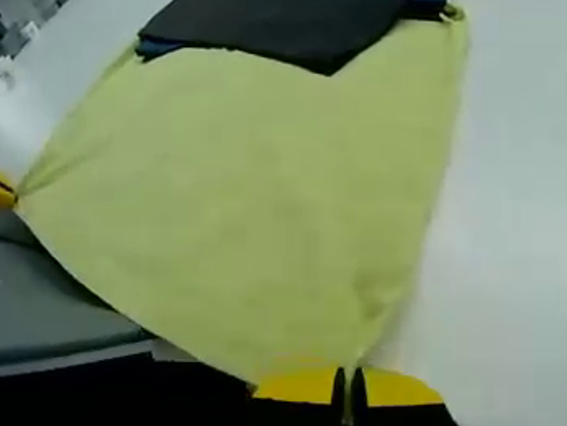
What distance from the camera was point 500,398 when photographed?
3.49 inches

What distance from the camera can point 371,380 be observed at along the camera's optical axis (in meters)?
0.094

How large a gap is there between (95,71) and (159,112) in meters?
0.234

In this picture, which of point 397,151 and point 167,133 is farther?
point 167,133

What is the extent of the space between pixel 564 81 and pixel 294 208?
6.39 inches

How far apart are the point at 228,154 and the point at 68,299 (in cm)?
12.7

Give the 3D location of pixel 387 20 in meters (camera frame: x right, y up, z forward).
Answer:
(0.064, 0.128, 0.195)

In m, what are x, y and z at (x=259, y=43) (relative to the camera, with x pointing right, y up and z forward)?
(-0.021, 0.125, 0.234)

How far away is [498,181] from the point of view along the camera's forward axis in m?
0.125

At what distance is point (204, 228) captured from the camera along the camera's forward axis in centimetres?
16.3

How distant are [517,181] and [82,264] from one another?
0.232 m

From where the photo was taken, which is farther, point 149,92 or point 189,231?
point 149,92

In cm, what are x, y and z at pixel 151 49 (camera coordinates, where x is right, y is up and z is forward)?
(-14.0, 16.2, 30.7)

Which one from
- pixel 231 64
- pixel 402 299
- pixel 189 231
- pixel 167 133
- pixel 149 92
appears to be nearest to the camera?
pixel 402 299

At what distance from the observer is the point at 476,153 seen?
0.135 metres

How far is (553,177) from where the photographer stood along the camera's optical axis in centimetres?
11.4

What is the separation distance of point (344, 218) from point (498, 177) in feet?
0.227

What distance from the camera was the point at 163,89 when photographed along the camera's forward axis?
0.255m

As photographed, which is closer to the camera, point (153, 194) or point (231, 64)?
point (153, 194)

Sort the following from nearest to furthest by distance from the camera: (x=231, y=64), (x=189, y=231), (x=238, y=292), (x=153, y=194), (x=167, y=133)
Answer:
(x=238, y=292) < (x=189, y=231) < (x=153, y=194) < (x=167, y=133) < (x=231, y=64)

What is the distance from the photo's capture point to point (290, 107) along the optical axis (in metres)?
0.188

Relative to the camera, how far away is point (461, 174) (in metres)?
0.133

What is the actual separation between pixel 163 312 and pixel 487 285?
0.450ft
